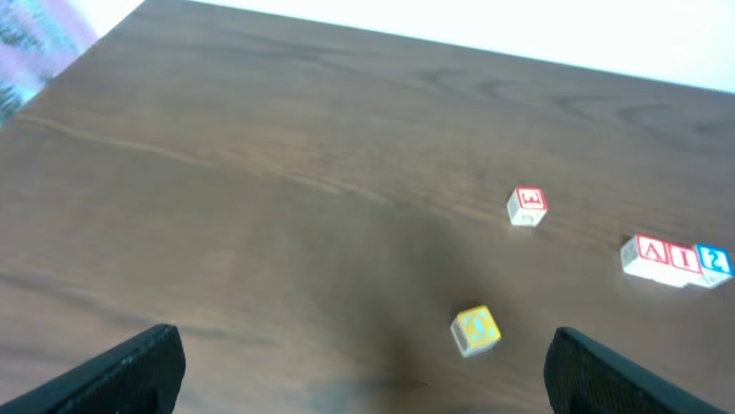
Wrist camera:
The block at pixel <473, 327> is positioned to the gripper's right.
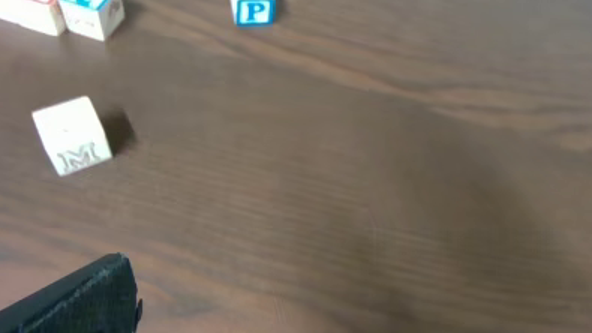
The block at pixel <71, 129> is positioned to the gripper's left.
